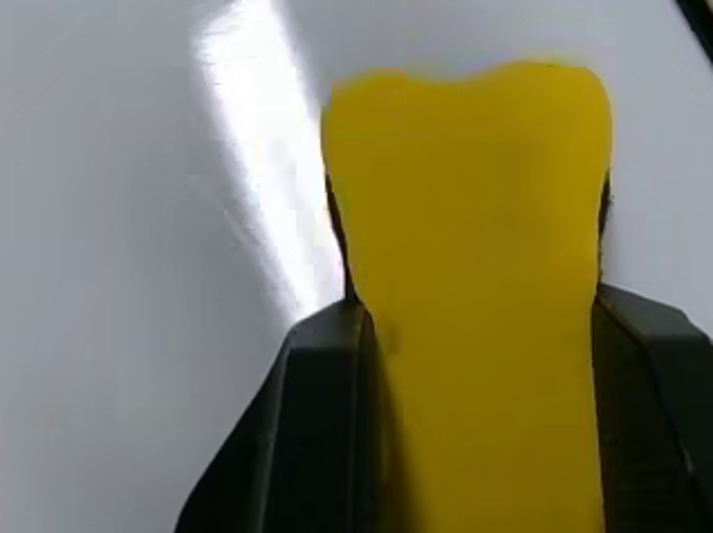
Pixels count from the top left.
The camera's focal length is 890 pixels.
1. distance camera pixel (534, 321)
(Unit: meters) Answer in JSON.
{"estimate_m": 0.093}
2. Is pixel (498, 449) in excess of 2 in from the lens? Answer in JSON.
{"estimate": true}
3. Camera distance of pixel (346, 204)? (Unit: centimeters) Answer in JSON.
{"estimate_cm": 9.9}
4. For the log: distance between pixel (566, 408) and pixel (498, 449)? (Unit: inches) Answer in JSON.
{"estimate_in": 0.3}
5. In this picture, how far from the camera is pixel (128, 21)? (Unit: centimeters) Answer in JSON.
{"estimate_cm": 13.0}
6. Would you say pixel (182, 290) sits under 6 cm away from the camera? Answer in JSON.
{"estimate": false}
